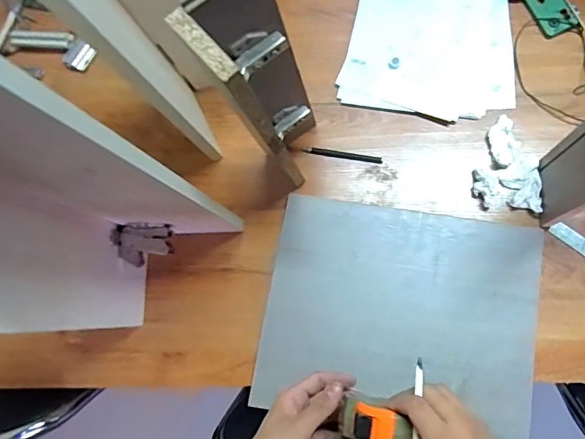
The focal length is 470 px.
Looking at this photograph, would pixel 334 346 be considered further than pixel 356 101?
No

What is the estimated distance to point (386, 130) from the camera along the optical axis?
0.78 meters

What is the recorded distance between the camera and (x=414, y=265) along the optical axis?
70.0 cm

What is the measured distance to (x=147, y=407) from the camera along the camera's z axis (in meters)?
1.50

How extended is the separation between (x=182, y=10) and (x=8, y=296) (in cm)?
38.5

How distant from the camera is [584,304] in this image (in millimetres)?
661

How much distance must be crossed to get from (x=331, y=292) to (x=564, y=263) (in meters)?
0.37

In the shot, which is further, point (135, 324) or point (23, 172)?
point (135, 324)

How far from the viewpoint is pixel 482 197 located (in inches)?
28.24

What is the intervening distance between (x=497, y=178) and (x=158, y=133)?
1.854 feet

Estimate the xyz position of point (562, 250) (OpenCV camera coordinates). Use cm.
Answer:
(43.0, 4.9, 67.7)

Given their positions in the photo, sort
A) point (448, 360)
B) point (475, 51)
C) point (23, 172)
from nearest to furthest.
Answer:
point (23, 172) < point (448, 360) < point (475, 51)

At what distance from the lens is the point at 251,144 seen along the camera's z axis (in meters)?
0.81

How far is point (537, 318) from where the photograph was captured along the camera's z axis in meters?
0.67

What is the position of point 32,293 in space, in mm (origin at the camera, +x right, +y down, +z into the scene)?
(-300, 88, 624)

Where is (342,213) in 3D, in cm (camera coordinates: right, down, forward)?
(8.3, -0.9, 72.7)

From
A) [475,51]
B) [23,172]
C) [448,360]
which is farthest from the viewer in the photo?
[475,51]

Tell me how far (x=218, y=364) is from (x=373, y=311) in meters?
0.26

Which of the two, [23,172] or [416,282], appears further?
[416,282]

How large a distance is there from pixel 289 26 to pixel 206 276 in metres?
0.46

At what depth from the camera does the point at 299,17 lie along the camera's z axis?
0.85m

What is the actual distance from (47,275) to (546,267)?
27.02 inches

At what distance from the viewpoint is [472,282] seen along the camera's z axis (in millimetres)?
679
